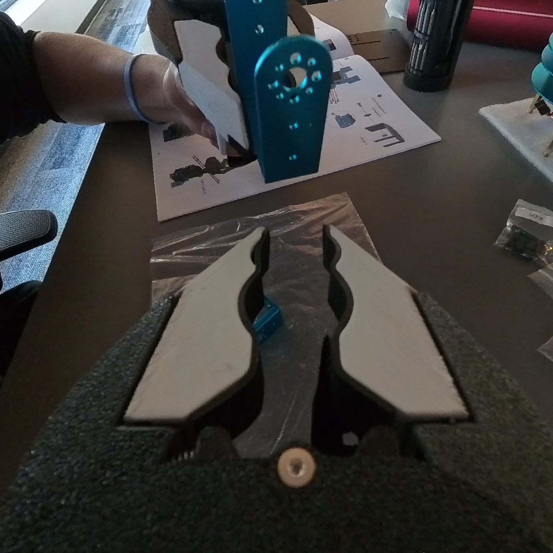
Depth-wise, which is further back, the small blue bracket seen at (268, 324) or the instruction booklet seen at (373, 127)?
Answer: instruction booklet
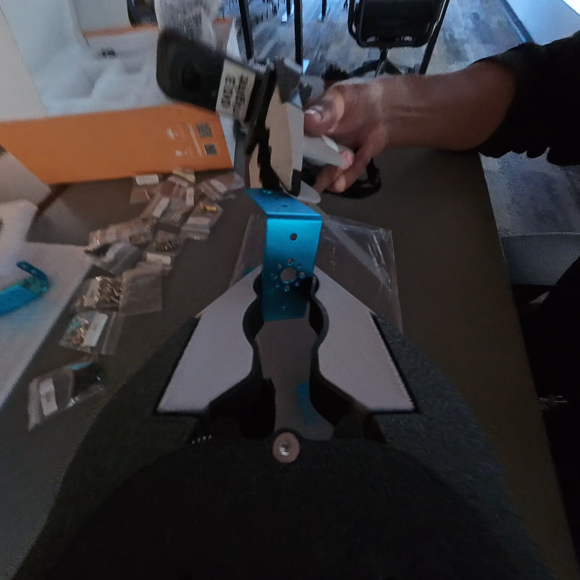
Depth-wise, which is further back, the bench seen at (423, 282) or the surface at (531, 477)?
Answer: bench seen at (423, 282)
